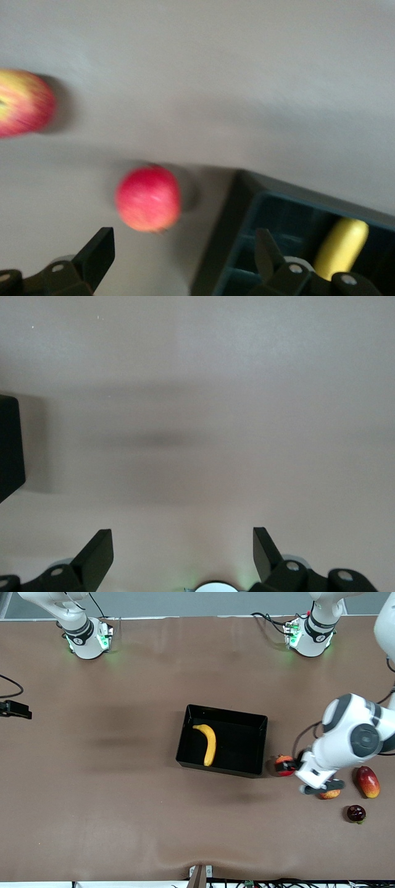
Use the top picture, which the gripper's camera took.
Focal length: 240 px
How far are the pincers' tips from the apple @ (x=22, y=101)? about 0.210 m
